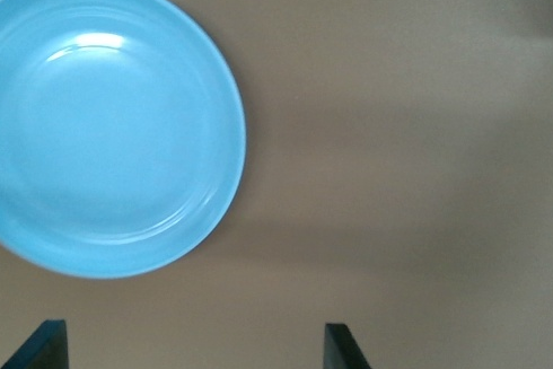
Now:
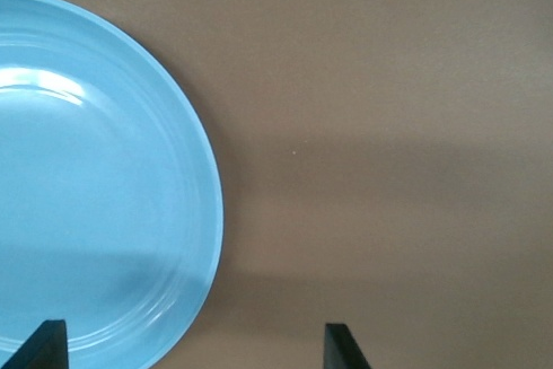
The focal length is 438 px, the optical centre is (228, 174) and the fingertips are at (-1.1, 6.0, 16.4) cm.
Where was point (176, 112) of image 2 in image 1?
[213, 67]
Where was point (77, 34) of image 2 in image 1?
[137, 7]
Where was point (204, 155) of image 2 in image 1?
[233, 99]
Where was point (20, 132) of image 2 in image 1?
[95, 81]
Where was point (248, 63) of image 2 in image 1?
[266, 30]
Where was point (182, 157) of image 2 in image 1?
[216, 101]
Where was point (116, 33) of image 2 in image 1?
[168, 6]
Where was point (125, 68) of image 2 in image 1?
[175, 33]
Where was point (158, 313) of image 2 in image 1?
[192, 216]
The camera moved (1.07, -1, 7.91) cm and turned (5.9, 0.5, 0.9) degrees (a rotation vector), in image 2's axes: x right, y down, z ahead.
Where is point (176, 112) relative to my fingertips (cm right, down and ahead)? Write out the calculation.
In image 1: (213, 67)
Lens distortion: small
With the camera's turn undone = (213, 67) rotated by (-5.9, -0.5, -0.9) degrees = (208, 114)
Disparity in x = 208 - 176 = 32 px
Pixels from centre = 208 - 228 = -20 px
Depth = (focal length * move right - pixels from centre * move ahead) / disparity = (438 * 1.07 - (-20) * 7.91) / 32 = (468.66 - (-158.2)) / 32 = 626.86 / 32 = 19.6 cm
Right of the camera = (x - centre x) * depth / focal length = (176 - 228) * 19.6 / 438 = -2.3 cm
Down from the camera = (y - centre y) * depth / focal length = (112 - 174) * 19.6 / 438 = -2.8 cm
Offset = (right, down, depth) - fingertips = (-2.3, -2.8, 19.6) - (-1.1, 6.0, 16.4) = (-1.2, -8.8, 3.2) cm
Between the fingers? no
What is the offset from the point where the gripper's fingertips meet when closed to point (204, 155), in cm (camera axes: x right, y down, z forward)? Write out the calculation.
In image 1: (233, 99)
Lens distortion: small
With the camera's turn undone = (233, 99) rotated by (-5.9, -0.5, -0.9) degrees = (228, 145)
Disparity in x = 228 - 204 = 24 px
Pixels from centre = 228 - 228 = 0 px
Depth = (focal length * move right - pixels from centre * move ahead) / disparity = (438 * 1.07 - 0 * 7.91) / 24 = (468.66 - 0) / 24 = 468.66 / 24 = 19.5 cm
Right of the camera = (x - centre x) * depth / focal length = (204 - 228) * 19.5 / 438 = -1.1 cm
Down from the camera = (y - centre y) * depth / focal length = (155 - 174) * 19.5 / 438 = -0.8 cm
Offset = (right, down, depth) - fingertips = (-1.1, -0.8, 19.5) - (-1.1, 6.0, 16.4) = (0.0, -6.8, 3.1) cm
Between the fingers? no
